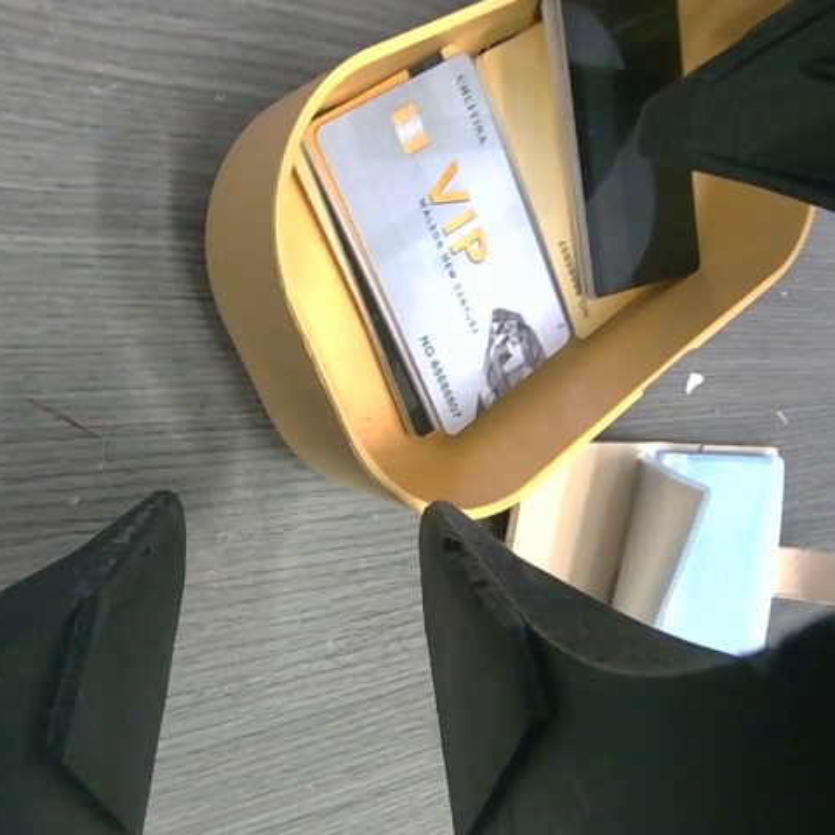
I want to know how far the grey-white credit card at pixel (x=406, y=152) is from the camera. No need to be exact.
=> I'd estimate 18cm.
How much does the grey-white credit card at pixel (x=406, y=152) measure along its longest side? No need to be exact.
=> Around 8cm, longest side.
